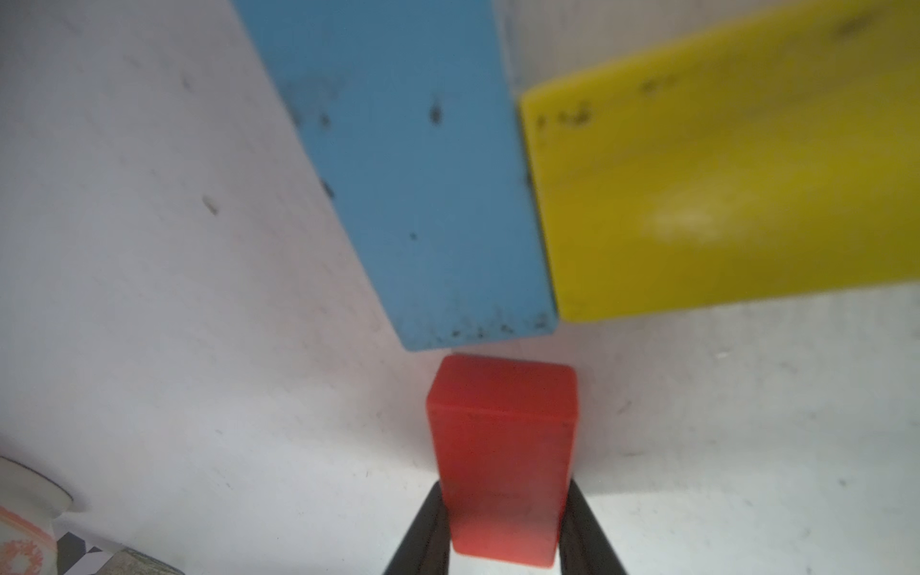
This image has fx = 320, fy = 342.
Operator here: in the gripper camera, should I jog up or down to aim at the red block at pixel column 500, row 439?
Up, in the camera frame.
